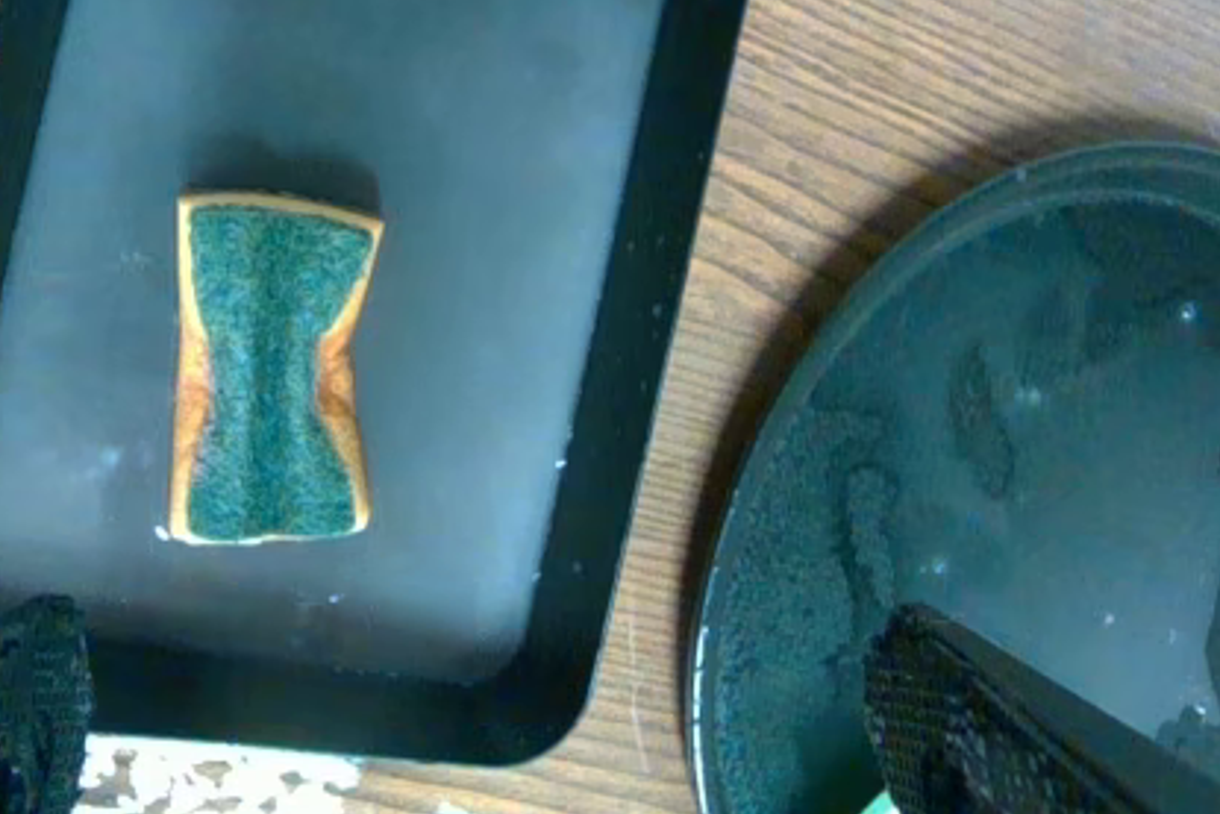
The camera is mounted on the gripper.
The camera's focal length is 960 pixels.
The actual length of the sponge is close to 9.0 cm.
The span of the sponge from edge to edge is 4.5 cm.
